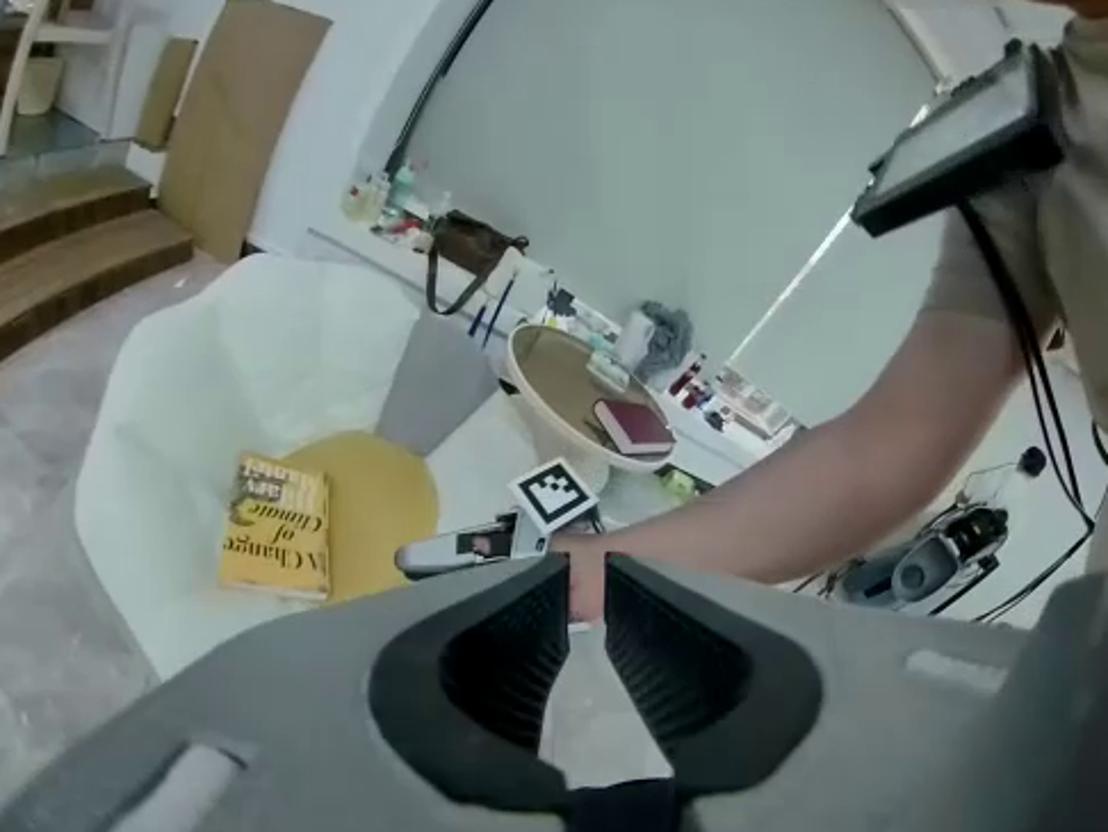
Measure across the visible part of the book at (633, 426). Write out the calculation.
True span ≈ 17.1 cm
Edges: (616, 400), (653, 455)
Apparent span = √((653 − 616)² + (455 − 400)²) = 66 px
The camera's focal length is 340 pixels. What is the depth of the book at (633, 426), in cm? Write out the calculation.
Distance = focal length × true span / apparent span = 340 × 17.1 / 66 = 88.1 cm
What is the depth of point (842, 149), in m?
1.13
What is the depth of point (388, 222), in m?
1.07
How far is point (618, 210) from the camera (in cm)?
126.4
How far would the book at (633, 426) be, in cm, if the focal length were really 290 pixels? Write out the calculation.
Distance = focal length × true span / apparent span = 290 × 17.1 / 66 = 75.1 cm
